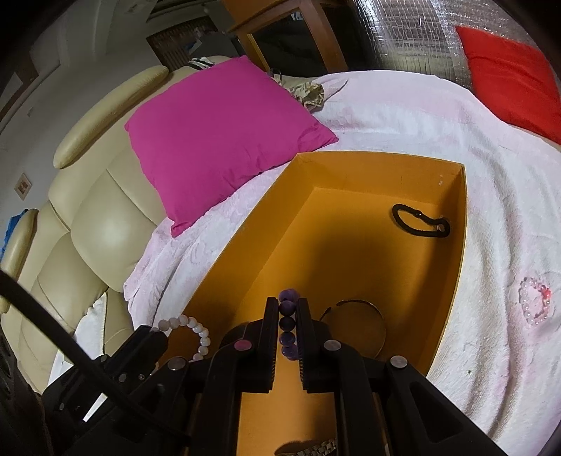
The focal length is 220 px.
- Which one's further back, pixel column 411, row 362 or the box at column 368, row 172?
- The box at column 368, row 172.
- Which one's further back, pixel column 304, row 301 or pixel column 413, row 269?
- Pixel column 413, row 269.
- Which one's further back, pixel column 217, row 234 or pixel column 346, row 248?
- Pixel column 217, row 234.
- Which one's further back, pixel column 329, row 255 or pixel column 117, row 297?
- Pixel column 117, row 297.
- dist pixel column 411, row 362 to the box at column 368, row 172 (cm)?
- Approximately 19.4 centimetres.
- Measure pixel column 217, row 234 to pixel column 304, row 301, straight line. Use cm.
- Approximately 26.3 centimetres.
